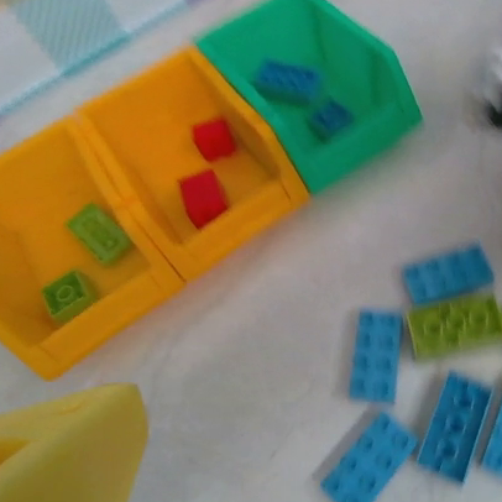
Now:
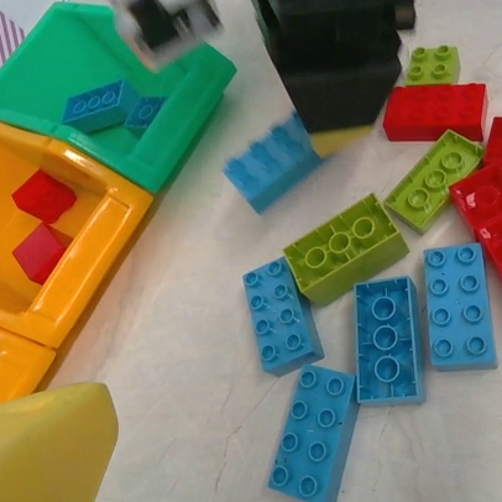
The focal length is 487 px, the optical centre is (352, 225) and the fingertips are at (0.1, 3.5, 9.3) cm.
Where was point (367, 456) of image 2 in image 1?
[396, 499]
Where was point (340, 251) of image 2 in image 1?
[452, 331]
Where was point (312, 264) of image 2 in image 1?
[426, 333]
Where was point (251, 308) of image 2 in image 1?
[358, 340]
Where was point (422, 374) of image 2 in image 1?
[470, 466]
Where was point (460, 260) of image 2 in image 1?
out of view
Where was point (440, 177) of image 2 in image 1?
out of view
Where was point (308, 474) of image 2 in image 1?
[355, 493]
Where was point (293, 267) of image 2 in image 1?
[412, 330]
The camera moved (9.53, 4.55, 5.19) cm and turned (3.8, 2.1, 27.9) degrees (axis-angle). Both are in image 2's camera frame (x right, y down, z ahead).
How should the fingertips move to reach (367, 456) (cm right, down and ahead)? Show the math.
In image 1: (396, 499)
Lens distortion: small
Without the rotation = (396, 499) rotated by (-3.8, -2.1, -27.9) degrees = (515, 489)
Disparity in x = 515 − 367 = 148 px
Pixels from centre = 515 − 352 = 163 px
Depth = (focal length × move right − pixels from centre × move ahead) ÷ disparity = (487 × 9.53 − 163 × 5.19) ÷ 148 = (4641.11 − 845.97) ÷ 148 = 3795.14 ÷ 148 = 25.6 cm
Right of the camera ≈ 0.8 cm
Down from the camera ≈ 12.3 cm
Offset = (right, down, depth) − fingertips = (0.8, 12.3, 25.6) − (0.1, 3.5, 9.3) = (0.7, 8.8, 16.3) cm
Would the fingertips close on that exact spot? no
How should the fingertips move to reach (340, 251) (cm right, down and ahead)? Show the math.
In image 1: (452, 331)
Lens distortion: small
Without the rotation = (452, 331) rotated by (-3.8, -2.1, -27.9) degrees = (481, 307)
Disparity in x = 481 − 340 = 141 px
Pixels from centre = 481 − 352 = 129 px
Depth = (focal length × move right − pixels from centre × move ahead) ÷ disparity = (487 × 9.53 − 129 × 5.19) ÷ 141 = (4641.11 − 669.51) ÷ 141 = 3971.6 ÷ 141 = 28.2 cm
Right of the camera = (x − centre x) × depth ÷ focal length = (340 − 352) × 28.2 ÷ 487 = -0.7 cm
Down from the camera = (y − centre y) × depth ÷ focal length = (251 − 225) × 28.2 ÷ 487 = 1.5 cm
Offset = (right, down, depth) − fingertips = (-0.7, 1.5, 28.2) − (0.1, 3.5, 9.3) = (-0.8, -2.0, 18.9) cm
Would the fingertips close on that exact spot? no
